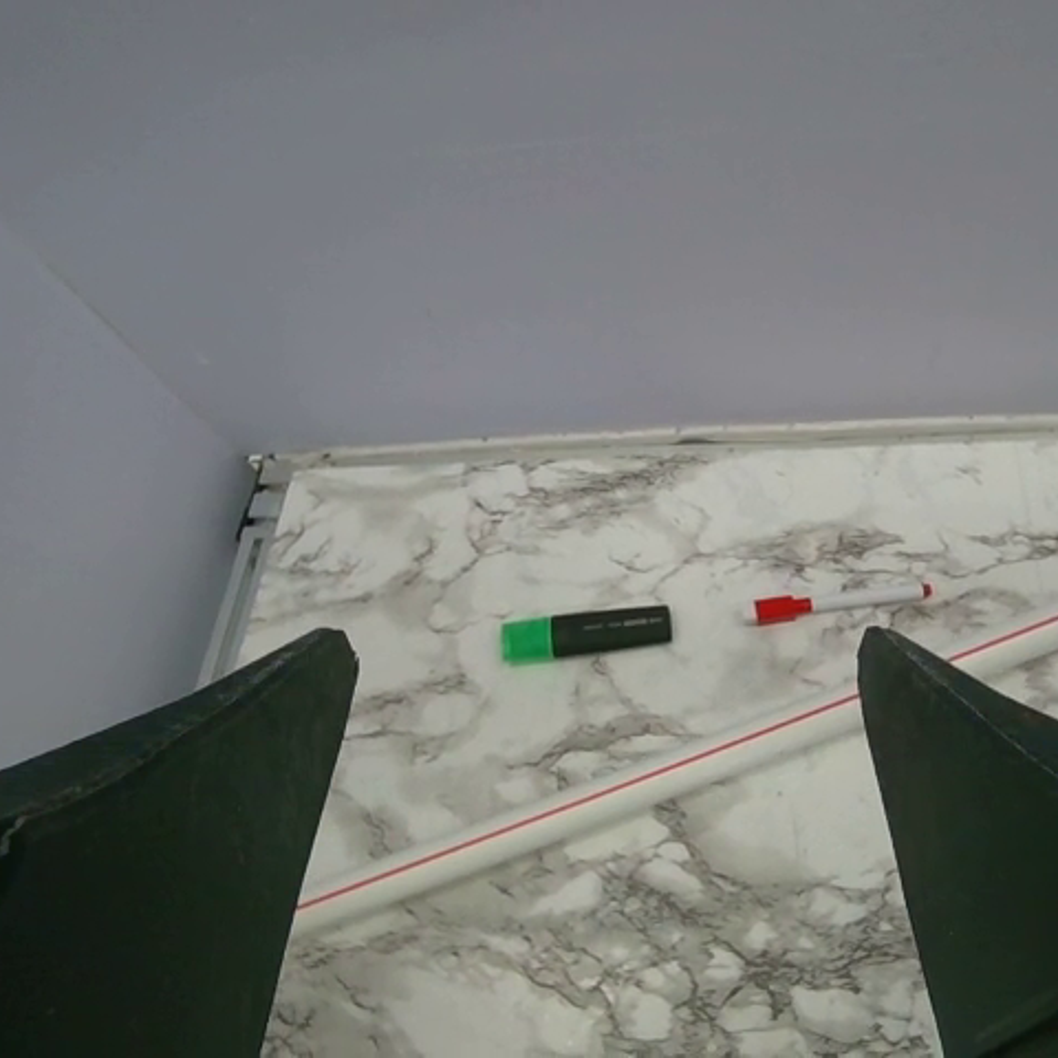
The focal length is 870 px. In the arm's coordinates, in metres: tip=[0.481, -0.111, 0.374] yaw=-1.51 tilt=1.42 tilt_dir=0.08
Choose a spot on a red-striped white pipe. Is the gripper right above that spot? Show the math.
Red-striped white pipe: pixel (765, 739)
Spot straight below the gripper: (722, 922)
Gap right in the picture: about 0.030 m
Gap up in the picture: about 0.095 m
Picture right, in the arm's axes = (cos(yaw), sin(yaw)) = (cos(-1.51), sin(-1.51)) = (0.061, -0.998)
Picture up, in the arm's axes = (-sin(yaw), cos(yaw)) = (0.998, 0.061)
Move = gap right * picture right + gap up * picture up = 0.030 * (0.061, -0.998) + 0.095 * (0.998, 0.061) = (0.097, -0.024) m
New position = tip + move = (0.481, -0.111) + (0.097, -0.024) = (0.578, -0.135) m
Distance to move = sqrt(0.097^2 + (-0.024)^2) = 0.100 m
Lined up (within 0.02 m)? 0.100 >= 0.02, so no
